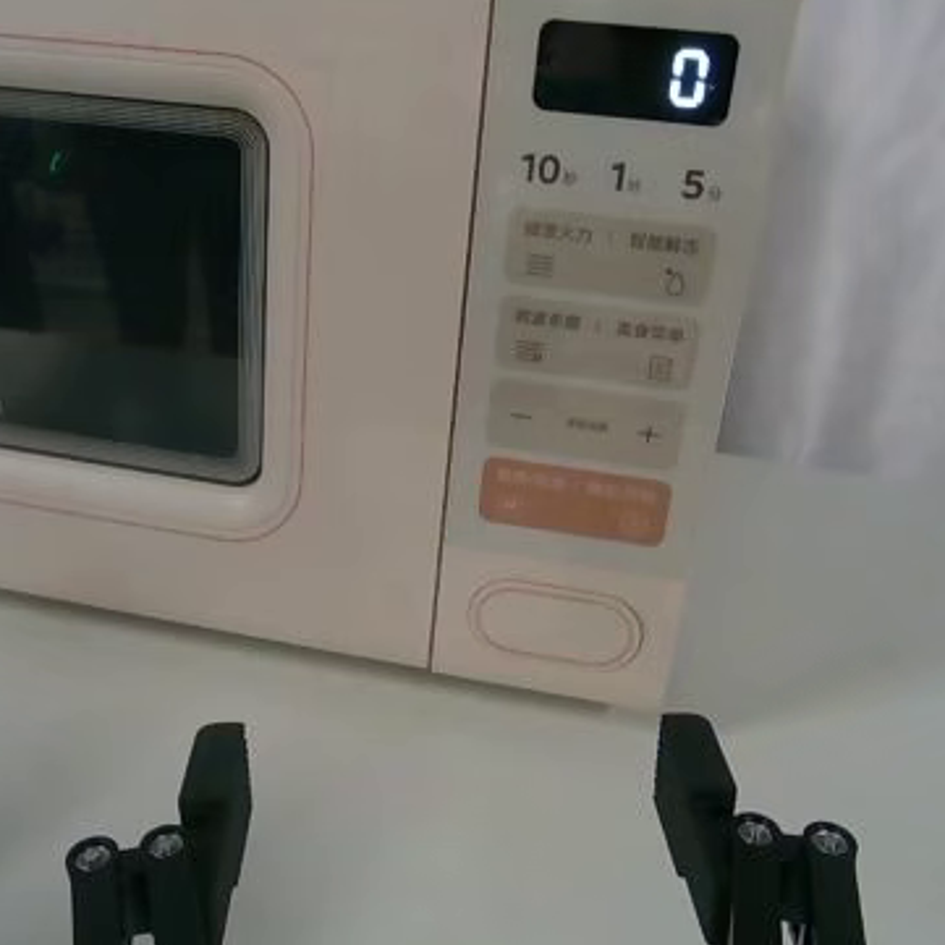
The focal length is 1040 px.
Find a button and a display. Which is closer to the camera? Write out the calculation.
Button: at (566, 624), depth ≈ 34.3 cm
Display: at (606, 71), depth ≈ 27.9 cm
Comparison: 27.9 < 34.3
Answer: display
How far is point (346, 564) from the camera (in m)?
0.353
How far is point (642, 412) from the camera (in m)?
0.312
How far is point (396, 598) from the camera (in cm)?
35.4
